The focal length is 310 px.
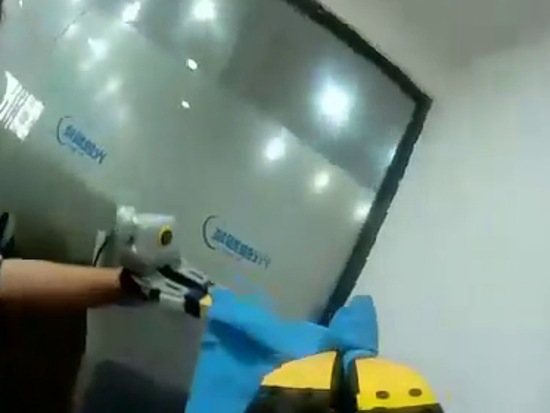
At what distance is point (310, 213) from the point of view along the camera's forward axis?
3.736 ft

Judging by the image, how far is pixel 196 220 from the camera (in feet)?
3.330

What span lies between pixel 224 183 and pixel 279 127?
28.7cm

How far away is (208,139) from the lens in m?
1.040

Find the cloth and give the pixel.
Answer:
(272, 353)

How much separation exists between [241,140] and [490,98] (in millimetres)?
956

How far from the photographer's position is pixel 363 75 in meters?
1.257

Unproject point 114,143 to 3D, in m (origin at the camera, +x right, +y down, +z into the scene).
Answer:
(-0.552, -0.205, 0.938)

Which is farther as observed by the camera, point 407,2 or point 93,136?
point 407,2

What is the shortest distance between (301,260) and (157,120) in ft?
2.334

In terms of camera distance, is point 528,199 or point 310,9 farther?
point 310,9

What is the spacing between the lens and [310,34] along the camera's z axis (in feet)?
3.884

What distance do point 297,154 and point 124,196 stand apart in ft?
2.071

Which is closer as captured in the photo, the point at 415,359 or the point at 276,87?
the point at 415,359

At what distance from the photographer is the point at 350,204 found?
1.193m

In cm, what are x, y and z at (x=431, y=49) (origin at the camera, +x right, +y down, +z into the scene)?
(69.3, -75.8, 119.8)

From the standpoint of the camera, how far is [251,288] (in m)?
1.055

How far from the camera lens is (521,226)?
59.1 cm
